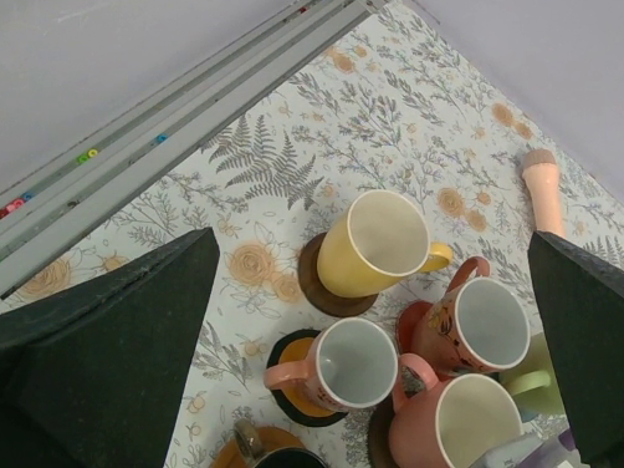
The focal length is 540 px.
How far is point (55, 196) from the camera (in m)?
0.476
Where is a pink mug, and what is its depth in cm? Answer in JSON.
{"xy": [487, 316], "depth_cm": 51.8}
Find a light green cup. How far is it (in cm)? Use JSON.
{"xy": [528, 381], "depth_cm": 48.0}
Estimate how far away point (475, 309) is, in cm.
52.4
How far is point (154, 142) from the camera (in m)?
0.540
